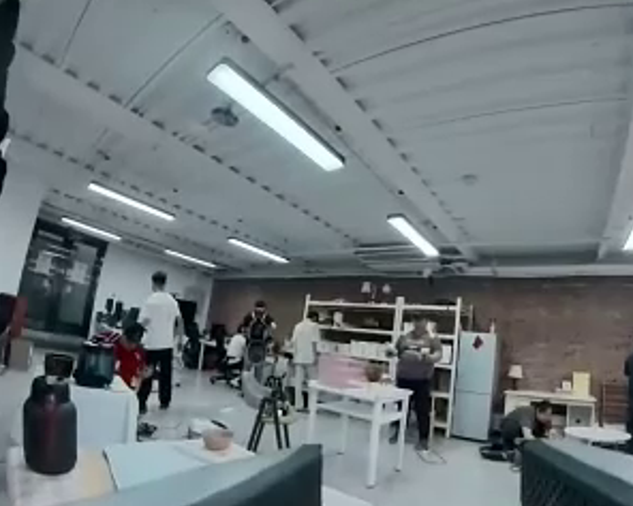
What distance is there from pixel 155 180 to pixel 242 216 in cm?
120.1

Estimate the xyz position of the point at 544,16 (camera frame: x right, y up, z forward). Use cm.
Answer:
(99.2, 122.2, 114.1)

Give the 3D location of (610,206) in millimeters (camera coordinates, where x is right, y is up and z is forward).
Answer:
(2467, 498, 2029)

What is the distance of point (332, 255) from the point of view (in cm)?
526.7

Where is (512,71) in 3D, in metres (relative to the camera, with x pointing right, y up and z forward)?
(1.036, 1.096, 1.515)

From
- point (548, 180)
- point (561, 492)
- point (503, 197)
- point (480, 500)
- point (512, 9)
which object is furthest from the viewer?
point (503, 197)

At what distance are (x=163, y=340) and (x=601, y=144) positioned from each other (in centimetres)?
450.6

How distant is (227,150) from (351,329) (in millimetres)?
2978

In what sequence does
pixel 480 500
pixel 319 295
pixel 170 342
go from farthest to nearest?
pixel 319 295, pixel 170 342, pixel 480 500

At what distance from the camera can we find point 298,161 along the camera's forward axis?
10.055 feet

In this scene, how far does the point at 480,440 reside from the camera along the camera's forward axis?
3156 mm

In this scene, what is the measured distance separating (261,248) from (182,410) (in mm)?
2470

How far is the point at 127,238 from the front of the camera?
5551 millimetres

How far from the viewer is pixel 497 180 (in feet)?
8.199

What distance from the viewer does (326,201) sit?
368.1 cm

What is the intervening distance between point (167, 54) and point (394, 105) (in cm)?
158.6

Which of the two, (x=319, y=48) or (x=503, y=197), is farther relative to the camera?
(x=503, y=197)

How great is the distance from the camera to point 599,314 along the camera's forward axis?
2.943 meters

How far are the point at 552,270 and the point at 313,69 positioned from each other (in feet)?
11.769

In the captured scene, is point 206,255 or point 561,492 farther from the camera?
point 206,255

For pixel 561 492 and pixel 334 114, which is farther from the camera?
pixel 334 114

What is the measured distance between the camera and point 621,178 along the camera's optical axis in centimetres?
169.2

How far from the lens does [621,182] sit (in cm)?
172.5
